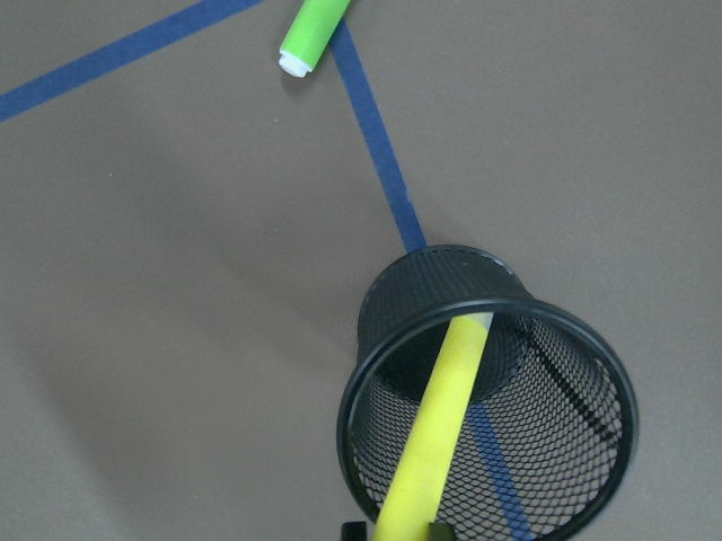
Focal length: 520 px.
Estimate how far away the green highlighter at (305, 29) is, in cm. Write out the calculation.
Actual size ≈ 1.5 cm
Edge pixels: (293, 23), (327, 41)
Size in pixels = √((327 - 293)² + (41 - 23)²) = 38 px
Depth = focal length · actual size / size in pixels = 520 · 1.5 / 38 = 20.5 cm
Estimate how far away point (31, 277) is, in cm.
24.7
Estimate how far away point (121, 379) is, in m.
0.26
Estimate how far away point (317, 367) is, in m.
0.26
